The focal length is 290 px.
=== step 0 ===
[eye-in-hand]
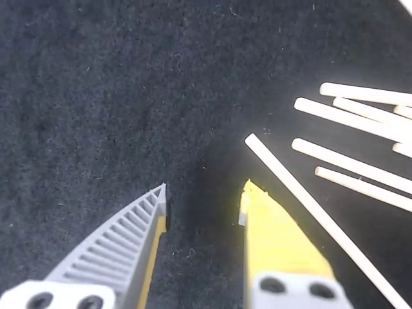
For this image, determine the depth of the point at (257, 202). Looks like 117 mm.
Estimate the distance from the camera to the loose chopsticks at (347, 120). Around 137 mm.
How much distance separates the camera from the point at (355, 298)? Its depth is about 142 mm.
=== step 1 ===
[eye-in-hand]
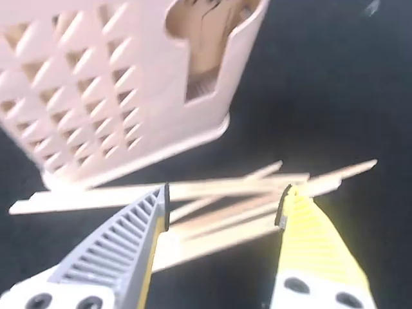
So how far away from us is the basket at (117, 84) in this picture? Somewhere near 158 mm.
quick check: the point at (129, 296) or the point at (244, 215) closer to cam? The point at (129, 296) is nearer.
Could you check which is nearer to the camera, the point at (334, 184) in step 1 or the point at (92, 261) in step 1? The point at (92, 261) in step 1 is closest.
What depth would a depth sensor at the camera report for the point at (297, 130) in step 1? 276 mm or so.
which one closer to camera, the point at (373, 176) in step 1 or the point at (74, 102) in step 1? The point at (74, 102) in step 1 is the nearer one.
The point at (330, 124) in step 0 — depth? That's 138 mm.
